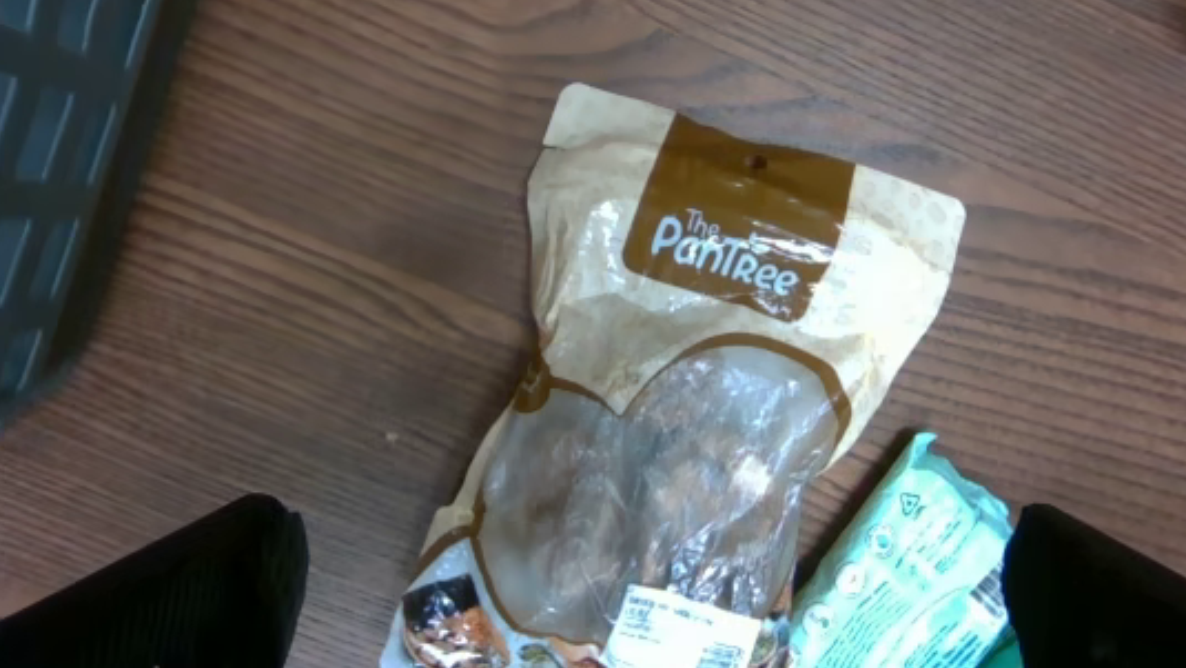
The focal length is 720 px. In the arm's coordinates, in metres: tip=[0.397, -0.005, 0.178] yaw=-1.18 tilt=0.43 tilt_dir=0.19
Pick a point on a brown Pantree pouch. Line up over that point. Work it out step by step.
Brown Pantree pouch: at (743, 260)
Where the gripper would land: (600, 367)
Offset right in the image ≈ 0.049 m
Offset up in the image ≈ 0.036 m
Image right, in the arm's axes = (cos(yaw), sin(yaw)) = (cos(-1.18), sin(-1.18)) = (0.381, -0.925)
Image up, in the arm's axes = (-sin(yaw), cos(yaw)) = (0.925, 0.381)
Move = offset right · image right + offset up · image up = 0.049 · (0.381, -0.925) + 0.036 · (0.925, 0.381) = (0.052, -0.032) m
New position = tip + move = (0.397, -0.005) + (0.052, -0.032) = (0.449, -0.037) m
Length of the move = √(0.052² + (-0.032)²) = 0.061 m
Already lined up (within 0.02 m)? 0.061 ≥ 0.02, so no
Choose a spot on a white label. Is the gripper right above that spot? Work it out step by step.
White label: at (679, 640)
Where the gripper would land: (600, 367)
Offset right in the image ≈ 0.029 m
Offset up in the image ≈ -0.095 m
Image right, in the arm's axes = (cos(yaw), sin(yaw)) = (cos(-1.18), sin(-1.18)) = (0.381, -0.925)
Image up, in the arm's axes = (-sin(yaw), cos(yaw)) = (0.925, 0.381)
Move = offset right · image right + offset up · image up = 0.029 · (0.381, -0.925) + (-0.095) · (0.925, 0.381) = (-0.077, -0.063) m
New position = tip + move = (0.397, -0.005) + (-0.077, -0.063) = (0.320, -0.068) m
Length of the move = √((-0.077)² + (-0.063)²) = 0.099 m
Lined up (within 0.02 m)? 0.099 ≥ 0.02, so no
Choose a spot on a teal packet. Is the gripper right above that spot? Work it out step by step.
Teal packet: at (901, 613)
Where the gripper would land: (600, 367)
Offset right in the image ≈ 0.115 m
Offset up in the image ≈ -0.096 m
Image right, in the arm's axes = (cos(yaw), sin(yaw)) = (cos(-1.18), sin(-1.18)) = (0.381, -0.925)
Image up, in the arm's axes = (-sin(yaw), cos(yaw)) = (0.925, 0.381)
Move = offset right · image right + offset up · image up = 0.115 · (0.381, -0.925) + (-0.096) · (0.925, 0.381) = (-0.045, -0.143) m
New position = tip + move = (0.397, -0.005) + (-0.045, -0.143) = (0.352, -0.148) m
Length of the move = √((-0.045)² + (-0.143)²) = 0.150 m
Lined up (within 0.02 m)? 0.150 ≥ 0.02, so no
